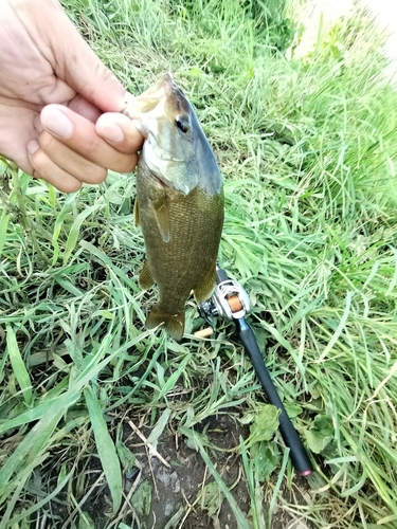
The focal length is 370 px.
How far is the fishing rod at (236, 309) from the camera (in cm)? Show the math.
Edge pixels: (207, 300), (312, 471)
True size ≈ 25.6 cm
Apparent size = √((312 − 207)² + (471 − 300)²) = 201 px
Distance from the camera = focal length × true size / apparent size = 370 × 25.6 / 201 = 47.1 cm
